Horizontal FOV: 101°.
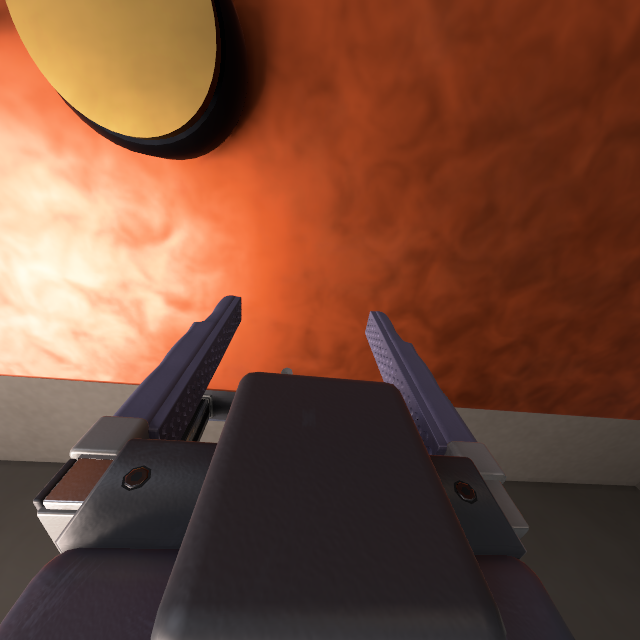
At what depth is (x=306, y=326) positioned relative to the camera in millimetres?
398

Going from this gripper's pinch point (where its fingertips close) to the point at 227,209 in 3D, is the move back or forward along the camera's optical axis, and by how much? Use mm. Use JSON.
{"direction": "forward", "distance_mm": 151}

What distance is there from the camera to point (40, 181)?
298 mm

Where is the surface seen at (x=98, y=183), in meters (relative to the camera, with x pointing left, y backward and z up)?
(0.256, -0.301, 0.158)

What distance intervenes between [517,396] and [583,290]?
21.1cm

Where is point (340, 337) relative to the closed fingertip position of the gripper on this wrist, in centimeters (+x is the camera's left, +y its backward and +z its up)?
(-4.1, -24.2, -3.0)

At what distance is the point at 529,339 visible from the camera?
1.404 feet

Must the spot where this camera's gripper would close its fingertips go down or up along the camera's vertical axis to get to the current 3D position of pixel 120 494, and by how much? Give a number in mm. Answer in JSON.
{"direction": "down", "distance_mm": 34}

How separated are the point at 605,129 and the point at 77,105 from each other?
537 mm

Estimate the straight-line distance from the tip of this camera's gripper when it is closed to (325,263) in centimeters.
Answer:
20.2

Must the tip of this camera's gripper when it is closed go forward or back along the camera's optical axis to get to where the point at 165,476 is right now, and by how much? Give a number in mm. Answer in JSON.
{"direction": "back", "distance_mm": 117}

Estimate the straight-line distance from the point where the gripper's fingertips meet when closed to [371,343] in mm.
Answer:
45

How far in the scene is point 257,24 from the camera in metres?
0.248

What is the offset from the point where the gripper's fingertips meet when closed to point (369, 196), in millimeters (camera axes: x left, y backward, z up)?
(-70, -152, 149)

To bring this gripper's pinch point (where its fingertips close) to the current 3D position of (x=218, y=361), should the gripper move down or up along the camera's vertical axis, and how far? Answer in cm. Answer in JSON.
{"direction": "down", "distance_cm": 2.2}

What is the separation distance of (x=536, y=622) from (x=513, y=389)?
0.550 metres

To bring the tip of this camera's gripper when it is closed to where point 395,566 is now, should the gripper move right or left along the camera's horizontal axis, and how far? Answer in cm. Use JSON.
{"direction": "right", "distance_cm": 1.6}

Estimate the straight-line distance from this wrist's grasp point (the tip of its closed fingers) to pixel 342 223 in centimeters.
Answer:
20.7

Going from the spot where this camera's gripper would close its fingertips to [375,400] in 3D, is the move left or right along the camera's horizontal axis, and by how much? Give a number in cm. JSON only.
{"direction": "right", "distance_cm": 1.9}

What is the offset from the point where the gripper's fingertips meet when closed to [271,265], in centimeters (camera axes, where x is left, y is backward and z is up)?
(5.7, -18.5, 7.1)
